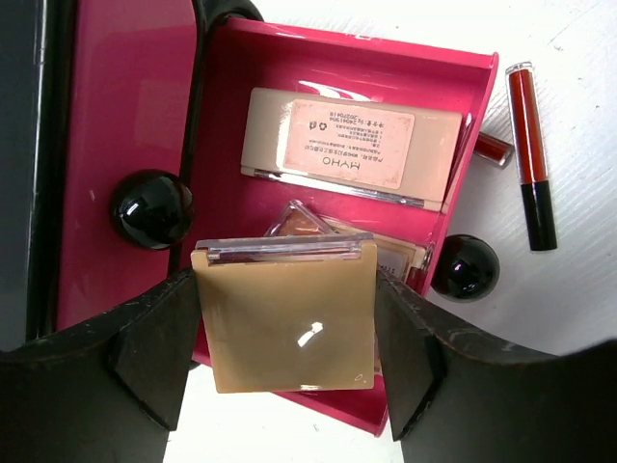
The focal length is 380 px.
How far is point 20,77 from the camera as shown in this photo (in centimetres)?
11.4

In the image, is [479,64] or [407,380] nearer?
[407,380]

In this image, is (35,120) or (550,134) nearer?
(35,120)

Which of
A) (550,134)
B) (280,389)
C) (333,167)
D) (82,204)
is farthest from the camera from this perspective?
(550,134)

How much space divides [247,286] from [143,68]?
87mm

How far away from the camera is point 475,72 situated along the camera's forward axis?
150mm

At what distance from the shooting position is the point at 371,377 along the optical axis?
146 millimetres

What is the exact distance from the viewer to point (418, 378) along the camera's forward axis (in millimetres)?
89

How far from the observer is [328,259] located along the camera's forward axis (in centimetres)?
13.1

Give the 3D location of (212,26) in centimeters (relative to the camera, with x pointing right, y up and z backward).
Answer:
(-4.0, 9.3, -16.8)

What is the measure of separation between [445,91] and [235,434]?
0.310 metres

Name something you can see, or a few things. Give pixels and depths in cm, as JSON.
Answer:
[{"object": "beige flat palette", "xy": [352, 145], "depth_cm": 18.4}, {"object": "black-and-red lipstick tube", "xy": [530, 155], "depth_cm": 20.7}, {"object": "open pink drawer", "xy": [337, 58], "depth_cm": 17.4}, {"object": "flat tan square compact", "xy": [284, 313], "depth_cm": 13.9}]

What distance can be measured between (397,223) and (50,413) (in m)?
0.157

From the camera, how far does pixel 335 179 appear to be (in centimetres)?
18.9

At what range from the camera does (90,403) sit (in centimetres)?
7.0

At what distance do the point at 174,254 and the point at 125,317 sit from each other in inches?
3.27

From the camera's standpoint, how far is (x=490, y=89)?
142 millimetres

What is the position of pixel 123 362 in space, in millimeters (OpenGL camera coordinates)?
(-39, -28, -82)
